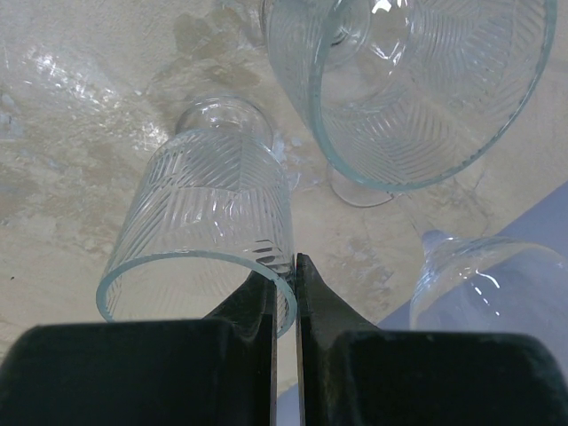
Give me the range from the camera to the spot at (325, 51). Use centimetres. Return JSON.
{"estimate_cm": 8.0}
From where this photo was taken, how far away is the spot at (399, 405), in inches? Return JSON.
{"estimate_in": 1.2}
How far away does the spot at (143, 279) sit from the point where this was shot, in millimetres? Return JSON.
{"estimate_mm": 129}
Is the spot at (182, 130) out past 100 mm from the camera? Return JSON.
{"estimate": true}
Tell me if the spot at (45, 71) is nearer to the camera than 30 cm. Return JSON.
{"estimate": true}
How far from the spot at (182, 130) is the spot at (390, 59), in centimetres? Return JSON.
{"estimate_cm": 12.6}
